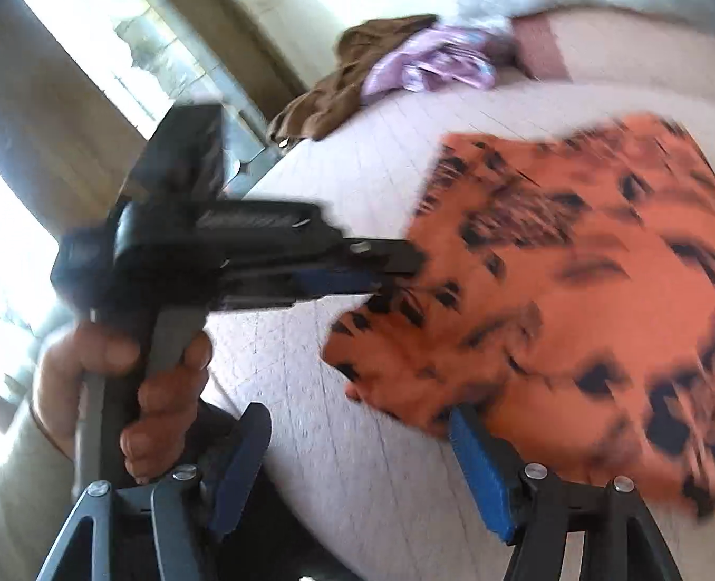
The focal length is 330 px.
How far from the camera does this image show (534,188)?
0.181 metres

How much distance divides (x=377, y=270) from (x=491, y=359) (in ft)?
0.242

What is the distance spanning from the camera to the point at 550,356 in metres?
0.115

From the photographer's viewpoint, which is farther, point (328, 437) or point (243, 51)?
point (243, 51)

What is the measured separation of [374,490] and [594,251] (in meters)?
0.177

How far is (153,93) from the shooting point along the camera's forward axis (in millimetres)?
721

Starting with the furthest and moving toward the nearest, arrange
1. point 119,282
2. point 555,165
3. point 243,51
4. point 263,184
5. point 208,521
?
point 243,51
point 263,184
point 555,165
point 119,282
point 208,521

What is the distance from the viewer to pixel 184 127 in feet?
0.415

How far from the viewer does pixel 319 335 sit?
0.853 feet

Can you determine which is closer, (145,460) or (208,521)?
(208,521)

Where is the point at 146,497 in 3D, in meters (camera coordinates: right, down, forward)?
(-0.057, 0.055, 0.059)

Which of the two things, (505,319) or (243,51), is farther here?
(243,51)

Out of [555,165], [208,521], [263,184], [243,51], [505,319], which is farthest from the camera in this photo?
[243,51]

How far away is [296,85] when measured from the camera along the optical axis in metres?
1.022

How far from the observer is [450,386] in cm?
13.8

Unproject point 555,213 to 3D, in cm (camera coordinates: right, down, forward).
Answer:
(11.6, -4.7, 16.0)

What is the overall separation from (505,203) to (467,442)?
0.150 metres

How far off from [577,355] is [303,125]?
2.463 feet

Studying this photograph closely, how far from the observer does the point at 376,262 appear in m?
0.169

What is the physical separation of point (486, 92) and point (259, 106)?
829 millimetres

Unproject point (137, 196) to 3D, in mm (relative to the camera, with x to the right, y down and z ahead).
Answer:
(-98, -43, 115)

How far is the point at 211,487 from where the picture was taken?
0.064 m

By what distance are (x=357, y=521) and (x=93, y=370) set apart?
0.521ft
